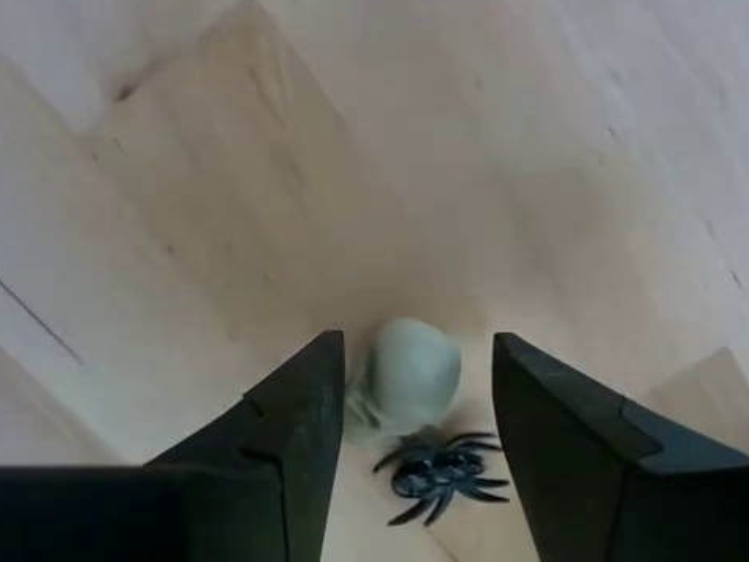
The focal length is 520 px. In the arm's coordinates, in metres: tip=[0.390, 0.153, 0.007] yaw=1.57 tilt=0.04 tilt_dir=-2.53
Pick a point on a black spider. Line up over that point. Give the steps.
Black spider: at (437, 469)
Going straight down, the gripper lands at: (426, 360)
Offset right in the picture ≈ 0.004 m
Offset up in the picture ≈ -0.032 m
Picture right, in the arm's axes = (cos(yaw), sin(yaw)) = (cos(1.57), sin(1.57)) = (0.001, 1.000)
Picture up, in the arm's axes = (-sin(yaw), cos(yaw)) = (-1.000, 0.001)
Move = offset right × picture right + offset up × picture up = 0.004 × (0.001, 1.000) + (-0.032) × (-1.000, 0.001) = (0.032, 0.004) m
Goal = tip + move = (0.390, 0.153) + (0.032, 0.004) = (0.422, 0.157) m
Length of the move = √(0.032² + 0.004²) = 0.032 m
Lined up already (within 0.02 m)? 0.032 ≥ 0.02, so no
